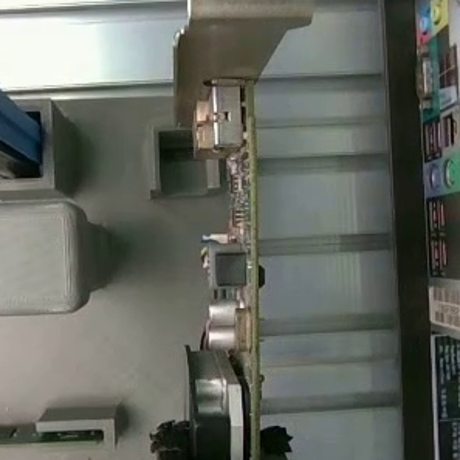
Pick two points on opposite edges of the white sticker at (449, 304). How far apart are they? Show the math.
Physical size ~ 1.7 cm
Edges: (449, 287), (449, 326)
Size in pixels = 326 - 287 = 39 px
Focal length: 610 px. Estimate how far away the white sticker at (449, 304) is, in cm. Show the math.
Depth = focal length * physical size / size in pixels = 610 * 1.7 / 39 = 26.6 cm
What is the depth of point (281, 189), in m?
0.302
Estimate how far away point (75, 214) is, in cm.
15.9
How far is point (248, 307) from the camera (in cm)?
14.8
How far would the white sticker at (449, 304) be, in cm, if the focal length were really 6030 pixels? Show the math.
Depth = focal length * physical size / size in pixels = 6030 * 1.7 / 39 = 262.8 cm
